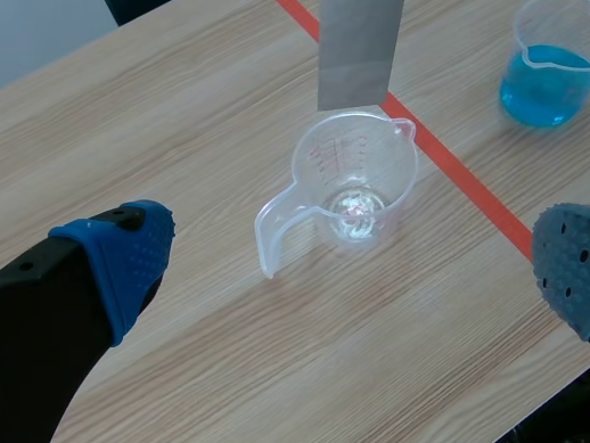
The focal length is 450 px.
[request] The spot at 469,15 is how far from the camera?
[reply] 50.5 centimetres, roughly.
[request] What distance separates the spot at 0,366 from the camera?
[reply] It's 6.8 centimetres away.
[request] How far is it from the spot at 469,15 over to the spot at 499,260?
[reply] Roughly 30.1 centimetres in a straight line.
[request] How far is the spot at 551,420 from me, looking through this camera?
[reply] 46.8 centimetres from the camera.
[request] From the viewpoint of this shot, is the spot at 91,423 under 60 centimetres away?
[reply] Yes.
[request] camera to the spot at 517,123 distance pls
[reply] 43.3 centimetres, roughly.
